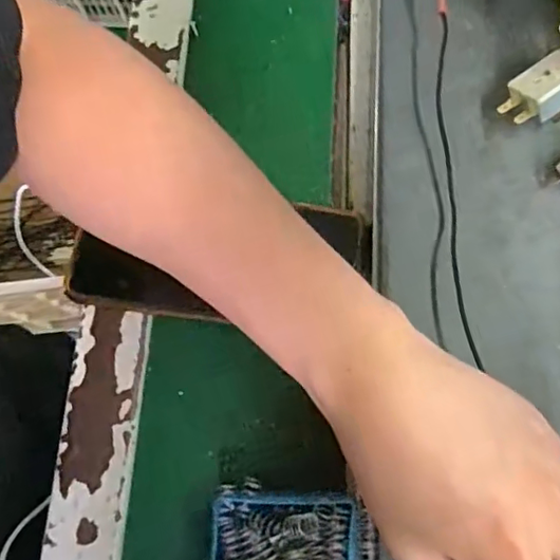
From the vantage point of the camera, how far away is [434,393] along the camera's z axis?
22.9 cm

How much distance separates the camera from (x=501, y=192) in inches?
13.06

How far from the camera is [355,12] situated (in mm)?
404

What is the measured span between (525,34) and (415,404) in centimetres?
26.0

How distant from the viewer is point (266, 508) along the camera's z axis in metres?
0.30

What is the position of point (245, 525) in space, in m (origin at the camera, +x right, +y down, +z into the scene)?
(-0.016, 0.119, 0.301)

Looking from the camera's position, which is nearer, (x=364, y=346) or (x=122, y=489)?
(x=364, y=346)

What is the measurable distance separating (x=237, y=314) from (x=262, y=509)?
10.6 centimetres

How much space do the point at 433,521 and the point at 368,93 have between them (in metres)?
0.27

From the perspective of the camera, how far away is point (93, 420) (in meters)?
0.34

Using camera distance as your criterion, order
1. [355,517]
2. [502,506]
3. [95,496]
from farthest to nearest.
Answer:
[95,496]
[355,517]
[502,506]

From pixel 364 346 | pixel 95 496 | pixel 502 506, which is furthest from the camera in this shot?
pixel 95 496

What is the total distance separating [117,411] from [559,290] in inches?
9.97

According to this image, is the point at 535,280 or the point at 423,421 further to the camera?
the point at 535,280

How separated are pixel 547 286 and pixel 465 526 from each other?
0.16 metres

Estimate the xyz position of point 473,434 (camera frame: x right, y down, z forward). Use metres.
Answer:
(0.074, 0.059, 0.224)

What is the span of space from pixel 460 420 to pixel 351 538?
0.10 metres

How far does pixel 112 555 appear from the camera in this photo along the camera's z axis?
1.067ft

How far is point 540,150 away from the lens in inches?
13.20

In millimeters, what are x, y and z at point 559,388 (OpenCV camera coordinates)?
(146, 56, 300)

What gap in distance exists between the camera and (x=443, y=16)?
0.33m

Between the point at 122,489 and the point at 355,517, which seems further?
the point at 122,489

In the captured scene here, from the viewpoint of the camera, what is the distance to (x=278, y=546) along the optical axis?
0.29 meters
